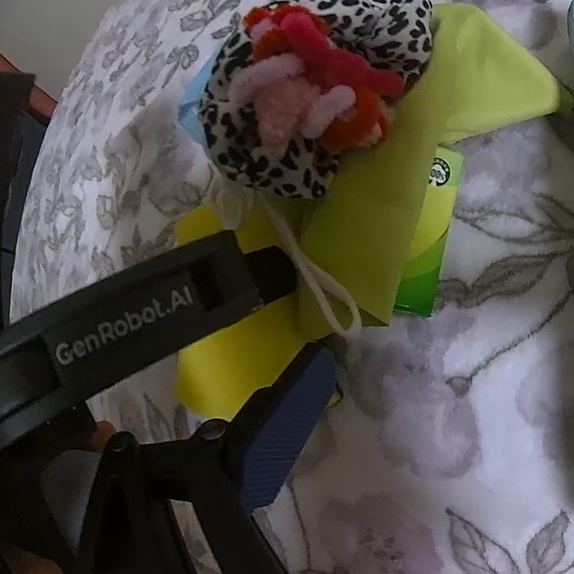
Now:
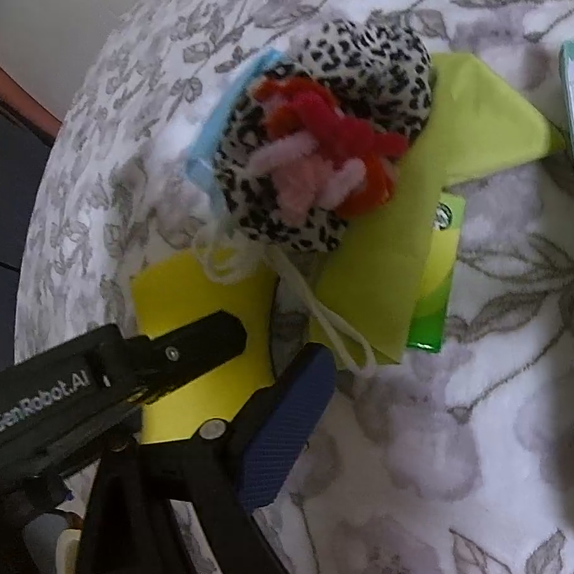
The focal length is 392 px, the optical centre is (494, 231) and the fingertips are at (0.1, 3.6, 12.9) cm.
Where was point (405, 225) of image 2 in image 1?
[398, 175]
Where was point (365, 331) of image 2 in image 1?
[353, 289]
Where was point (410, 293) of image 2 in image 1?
[402, 248]
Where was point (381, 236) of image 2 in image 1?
[372, 185]
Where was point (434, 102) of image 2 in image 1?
[435, 49]
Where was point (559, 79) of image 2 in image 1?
[567, 38]
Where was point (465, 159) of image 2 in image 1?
[468, 113]
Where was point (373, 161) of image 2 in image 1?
[365, 92]
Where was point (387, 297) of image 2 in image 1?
[376, 252]
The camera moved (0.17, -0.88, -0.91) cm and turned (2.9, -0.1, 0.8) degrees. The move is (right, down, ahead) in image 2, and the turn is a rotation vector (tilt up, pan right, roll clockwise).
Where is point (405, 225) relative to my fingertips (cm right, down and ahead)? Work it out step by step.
Match in image 1: (398, 175)
Lens distortion: small
With the camera's turn undone = (398, 175) rotated by (-2.9, 0.1, -0.8) degrees = (399, 196)
Shift in y = 196 − 225 = -29 px
Pixels from centre = 196 − 231 = -35 px
Depth = (focal length × move down − pixels from centre × move ahead) / shift = (392 × (-0.88) − (-35) × (-0.91)) / (-29) = (-344.96 − 31.85) / (-29) = -376.81 / (-29) = 13.0 cm
Right of the camera = (x − centre x) × depth / focal length = (405 − 494) × 13.0 / 392 = -3.0 cm
Down from the camera = (y − centre y) × depth / focal length = (225 − 231) × 13.0 / 392 = -0.2 cm
From the fingertips = (right, down, depth) − fingertips = (-3.0, -0.2, 13.0) − (0.1, 3.6, 12.9) = (-3.1, -3.8, 0.1) cm
Between the fingers? no
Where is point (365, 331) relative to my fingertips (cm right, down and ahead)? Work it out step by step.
Match in image 1: (353, 289)
Lens distortion: too large to triangulate
Depth by eye ≈ 12.7 cm
Right of the camera ≈ -4.4 cm
Down from the camera ≈ 3.4 cm
From the fingertips = (right, down, depth) − fingertips = (-4.4, 3.4, 12.7) − (0.1, 3.6, 12.9) = (-4.5, -0.2, -0.2) cm
Between the fingers? maybe
